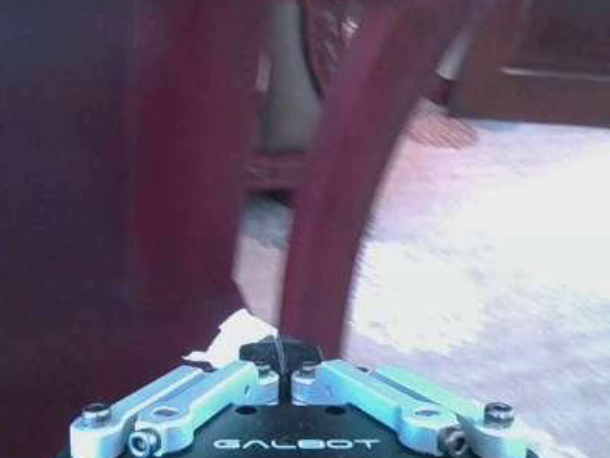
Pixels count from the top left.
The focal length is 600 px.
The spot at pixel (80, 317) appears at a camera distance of 0.89 m.
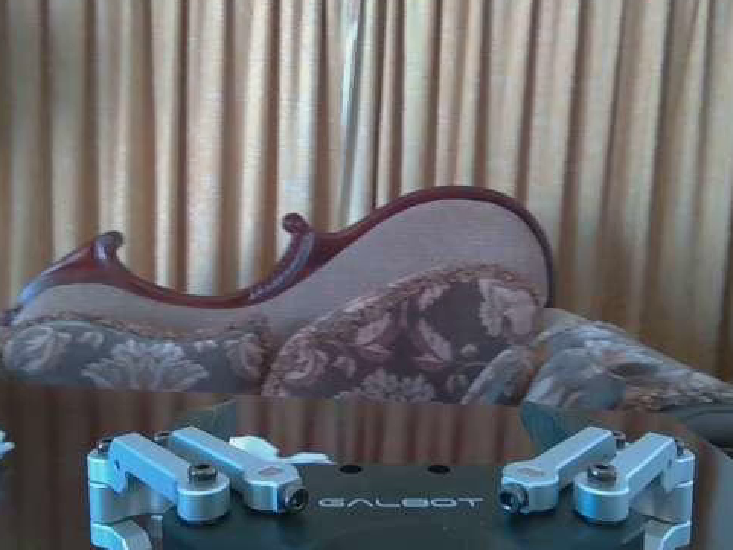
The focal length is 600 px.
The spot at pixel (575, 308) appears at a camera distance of 2.42 m.
